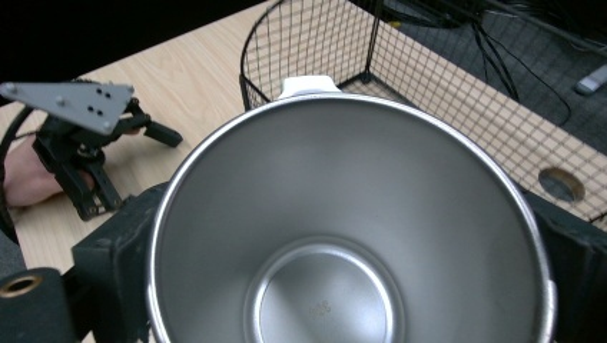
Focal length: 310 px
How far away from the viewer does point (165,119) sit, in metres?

Roughly 0.419 m.

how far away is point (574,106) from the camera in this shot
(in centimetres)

It's roughly 131.7 cm from the lens.

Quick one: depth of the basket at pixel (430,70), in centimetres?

I'd say 47.4 cm.

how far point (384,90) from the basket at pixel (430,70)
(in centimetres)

I'd say 8.8 cm.

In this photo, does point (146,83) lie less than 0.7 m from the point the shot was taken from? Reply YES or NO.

YES

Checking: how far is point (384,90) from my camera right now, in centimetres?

Around 45.1 cm.

